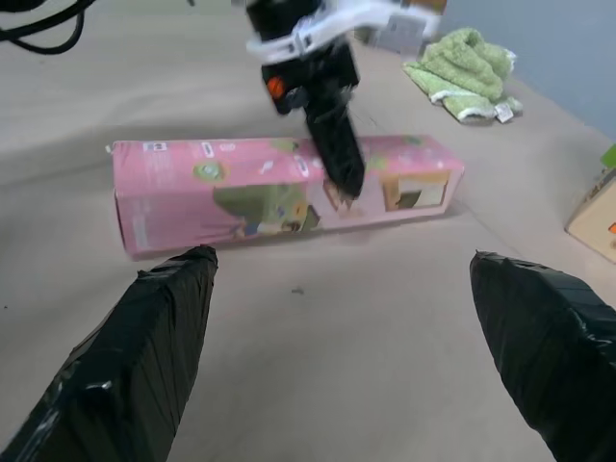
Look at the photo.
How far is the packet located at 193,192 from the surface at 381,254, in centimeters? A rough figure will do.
14 centimeters

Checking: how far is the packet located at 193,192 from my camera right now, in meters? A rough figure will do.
Somewhere near 0.23 meters.

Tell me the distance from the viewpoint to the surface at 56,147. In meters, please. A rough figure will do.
Its depth is about 0.29 meters.

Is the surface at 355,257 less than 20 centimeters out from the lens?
Nope

